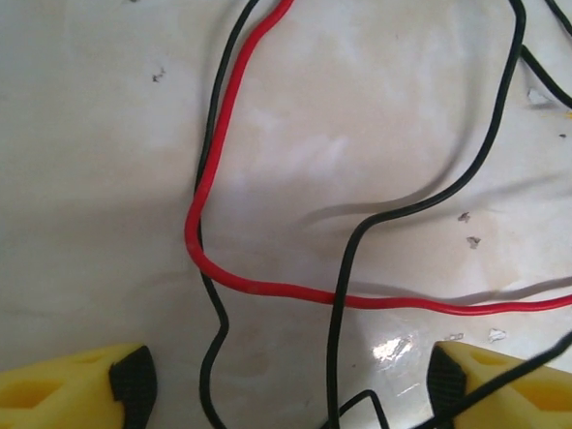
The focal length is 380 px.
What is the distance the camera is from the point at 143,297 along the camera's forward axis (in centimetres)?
9.2

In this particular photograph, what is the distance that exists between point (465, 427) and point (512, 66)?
111 millimetres

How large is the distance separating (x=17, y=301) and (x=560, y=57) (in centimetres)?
17.9

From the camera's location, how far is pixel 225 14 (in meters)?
0.10

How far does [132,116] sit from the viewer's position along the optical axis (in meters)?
0.09

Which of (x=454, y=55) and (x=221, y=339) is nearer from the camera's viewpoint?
(x=221, y=339)

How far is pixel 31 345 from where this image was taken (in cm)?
8.5

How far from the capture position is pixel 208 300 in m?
0.10

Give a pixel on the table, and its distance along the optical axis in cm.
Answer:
(78,129), 8.9 cm

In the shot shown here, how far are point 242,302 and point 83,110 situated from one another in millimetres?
60

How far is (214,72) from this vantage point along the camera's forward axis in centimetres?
9.8

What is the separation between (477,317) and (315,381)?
0.06 meters

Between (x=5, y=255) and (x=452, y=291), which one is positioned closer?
(x=5, y=255)

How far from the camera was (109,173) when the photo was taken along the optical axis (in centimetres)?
9.0

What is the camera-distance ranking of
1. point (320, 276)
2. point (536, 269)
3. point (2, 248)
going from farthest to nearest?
1. point (536, 269)
2. point (320, 276)
3. point (2, 248)

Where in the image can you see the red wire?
(272, 290)

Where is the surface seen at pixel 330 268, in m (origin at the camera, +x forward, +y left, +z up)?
(0.106, -0.012, -0.015)

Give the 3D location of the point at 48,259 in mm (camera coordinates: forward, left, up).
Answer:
(86, 54, -10)

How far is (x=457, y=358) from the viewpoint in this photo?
7.9 cm
